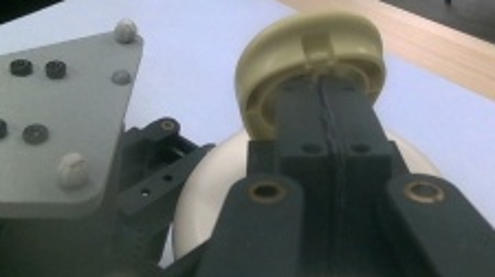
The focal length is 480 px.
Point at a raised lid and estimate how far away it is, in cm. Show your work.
Position in the image: (313, 49)
Opposite edges: (237, 92), (381, 40)
Span in the image = √((381 - 237)² + (92 - 40)²) = 153 px
Real span ≈ 3.6 cm
Distance from the camera = focal length × real span / span in the image = 480 × 3.6 / 153 = 11.3 cm
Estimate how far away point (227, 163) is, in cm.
13.2
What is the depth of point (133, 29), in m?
0.122
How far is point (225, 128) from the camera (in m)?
0.317
